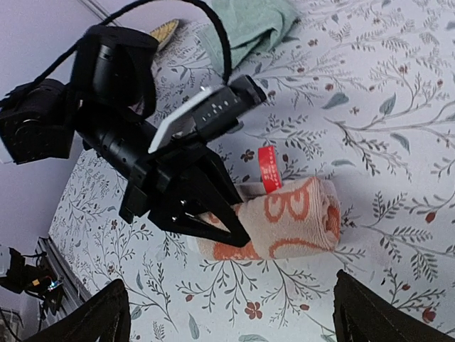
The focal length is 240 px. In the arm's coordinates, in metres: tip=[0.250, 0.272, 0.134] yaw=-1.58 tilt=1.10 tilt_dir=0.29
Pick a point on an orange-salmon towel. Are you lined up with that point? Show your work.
Orange-salmon towel: pixel (289, 222)
Where the gripper would land if lowered vertically: (304, 296)
Offset right in the image ≈ 0.011 m (as if seen from straight overhead; perspective puts the point's pixel left of the landing spot)
Offset up in the image ≈ 0.050 m
Image right, in the arm's axes = (cos(yaw), sin(yaw)) = (cos(-1.58), sin(-1.58)) = (-0.009, -1.000)
Image up, in the arm's axes = (-sin(yaw), cos(yaw)) = (1.000, -0.009)
Move = offset right * image right + offset up * image up = 0.011 * (-0.009, -1.000) + 0.050 * (1.000, -0.009) = (0.050, -0.011) m
New position = tip + move = (0.250, 0.272) + (0.050, -0.011) = (0.300, 0.261) m
Length of the move = sqrt(0.050^2 + (-0.011)^2) = 0.051 m
Lined up (within 0.02 m)? 0.051 >= 0.02, so no
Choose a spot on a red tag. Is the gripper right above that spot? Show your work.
Red tag: pixel (266, 153)
Where the gripper would land if lowered vertically: (304, 296)
Offset right in the image ≈ -0.003 m
Offset up in the image ≈ 0.119 m
Image right, in the arm's axes = (cos(yaw), sin(yaw)) = (cos(-1.58), sin(-1.58)) = (-0.009, -1.000)
Image up, in the arm's axes = (-sin(yaw), cos(yaw)) = (1.000, -0.009)
Move = offset right * image right + offset up * image up = -0.003 * (-0.009, -1.000) + 0.119 * (1.000, -0.009) = (0.119, 0.002) m
New position = tip + move = (0.250, 0.272) + (0.119, 0.002) = (0.369, 0.274) m
Length of the move = sqrt(0.119^2 + 0.002^2) = 0.119 m
Lined up (within 0.02 m)? 0.119 >= 0.02, so no
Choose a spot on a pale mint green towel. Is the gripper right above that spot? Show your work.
Pale mint green towel: pixel (257, 25)
Where the gripper would land if lowered vertically: (304, 296)
Offset right in the image ≈ 0.018 m (as if seen from straight overhead; perspective puts the point's pixel left of the landing spot)
Offset up in the image ≈ 0.370 m
Image right, in the arm's axes = (cos(yaw), sin(yaw)) = (cos(-1.58), sin(-1.58)) = (-0.009, -1.000)
Image up, in the arm's axes = (-sin(yaw), cos(yaw)) = (1.000, -0.009)
Move = offset right * image right + offset up * image up = 0.018 * (-0.009, -1.000) + 0.370 * (1.000, -0.009) = (0.370, -0.021) m
New position = tip + move = (0.250, 0.272) + (0.370, -0.021) = (0.620, 0.251) m
Length of the move = sqrt(0.370^2 + (-0.021)^2) = 0.371 m
Lined up (within 0.02 m)? 0.371 >= 0.02, so no
